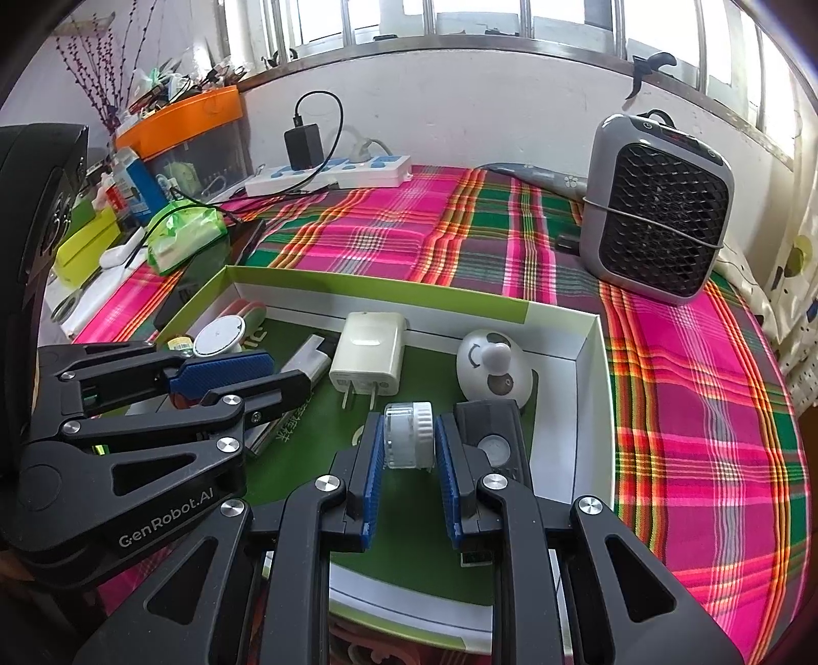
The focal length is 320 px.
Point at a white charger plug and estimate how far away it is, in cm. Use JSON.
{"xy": [367, 361], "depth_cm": 14.4}
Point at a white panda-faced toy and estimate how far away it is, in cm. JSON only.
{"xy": [492, 368], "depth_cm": 13.4}
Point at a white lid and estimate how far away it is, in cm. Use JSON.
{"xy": [223, 333], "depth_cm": 14.8}
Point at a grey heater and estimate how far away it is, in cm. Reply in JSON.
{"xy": [637, 204], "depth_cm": 14.9}
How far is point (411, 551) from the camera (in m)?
0.103
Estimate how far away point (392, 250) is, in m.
0.247
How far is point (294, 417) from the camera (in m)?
0.148
